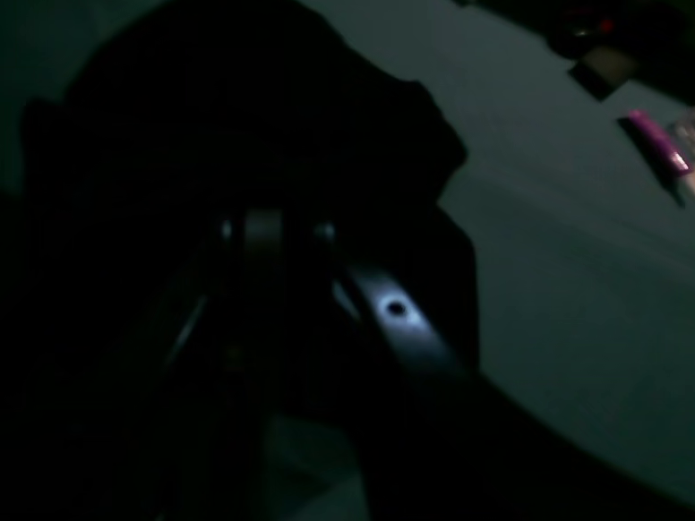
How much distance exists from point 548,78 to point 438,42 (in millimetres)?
92

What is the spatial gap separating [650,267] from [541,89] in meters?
0.147

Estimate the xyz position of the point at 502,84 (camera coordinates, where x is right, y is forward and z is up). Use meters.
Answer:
(0.111, 0.374, 0.128)

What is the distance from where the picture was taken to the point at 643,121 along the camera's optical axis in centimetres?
40.5

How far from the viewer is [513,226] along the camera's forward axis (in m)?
0.327

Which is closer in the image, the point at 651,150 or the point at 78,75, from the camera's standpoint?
the point at 78,75

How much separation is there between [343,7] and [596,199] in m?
0.221

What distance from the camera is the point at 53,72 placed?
0.263 meters

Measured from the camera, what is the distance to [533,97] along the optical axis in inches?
14.94

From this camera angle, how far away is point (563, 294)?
32.1 centimetres

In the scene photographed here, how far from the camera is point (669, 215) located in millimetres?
382

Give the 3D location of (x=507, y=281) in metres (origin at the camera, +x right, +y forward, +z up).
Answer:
(0.094, 0.310, -0.013)

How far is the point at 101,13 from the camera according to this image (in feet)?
0.943

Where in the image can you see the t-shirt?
[249, 94]

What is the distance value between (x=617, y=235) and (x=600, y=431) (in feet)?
0.444

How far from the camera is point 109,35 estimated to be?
0.918 ft
